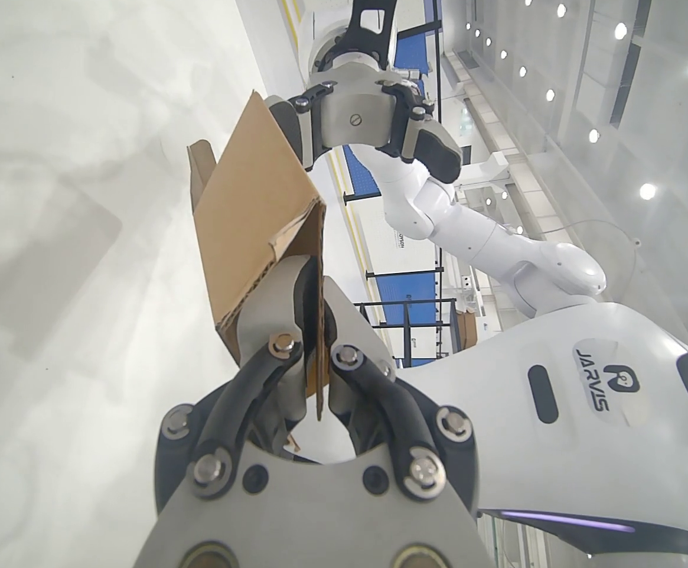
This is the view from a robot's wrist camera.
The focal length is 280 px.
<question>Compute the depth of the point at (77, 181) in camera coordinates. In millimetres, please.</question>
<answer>approx. 202 mm</answer>
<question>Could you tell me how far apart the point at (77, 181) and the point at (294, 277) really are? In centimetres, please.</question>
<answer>approx. 23.3 cm</answer>
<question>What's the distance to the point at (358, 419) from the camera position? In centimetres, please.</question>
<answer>approx. 8.4 cm</answer>
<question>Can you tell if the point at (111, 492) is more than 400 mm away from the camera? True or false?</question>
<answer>false</answer>
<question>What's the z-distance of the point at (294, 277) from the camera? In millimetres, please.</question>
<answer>approx. 109 mm</answer>
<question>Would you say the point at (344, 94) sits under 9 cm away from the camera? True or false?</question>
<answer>false</answer>
